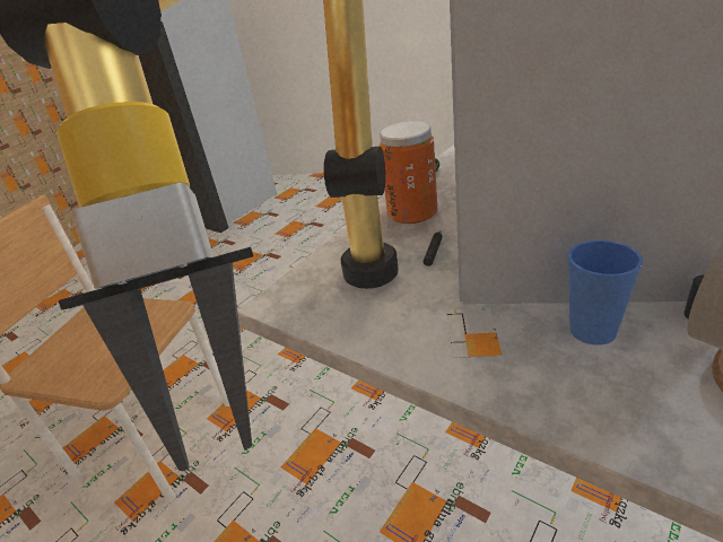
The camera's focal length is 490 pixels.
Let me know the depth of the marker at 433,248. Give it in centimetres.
Roughly 73cm from the viewpoint.

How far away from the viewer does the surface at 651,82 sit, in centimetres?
It's roughly 46cm from the lens.

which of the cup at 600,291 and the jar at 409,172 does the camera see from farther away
The jar is the farther one.

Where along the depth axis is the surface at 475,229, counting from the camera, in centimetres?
Approximately 57cm.

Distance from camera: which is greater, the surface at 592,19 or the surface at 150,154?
The more distant is the surface at 592,19.

